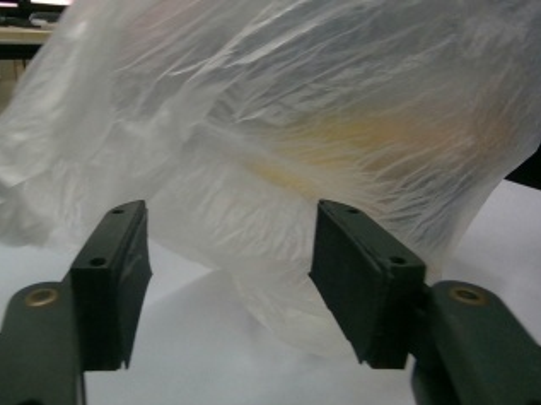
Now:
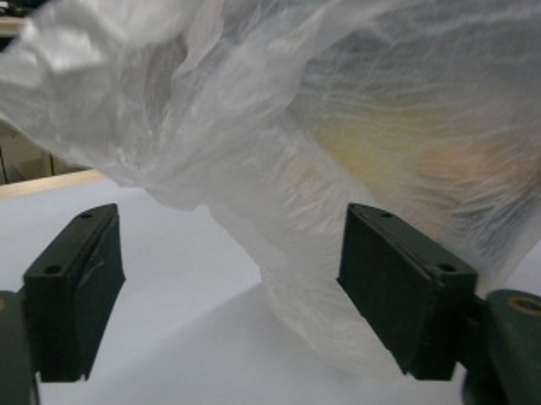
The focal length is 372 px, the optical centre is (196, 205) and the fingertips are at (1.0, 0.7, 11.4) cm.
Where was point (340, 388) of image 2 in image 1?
[297, 369]
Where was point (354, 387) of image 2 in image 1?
[307, 367]
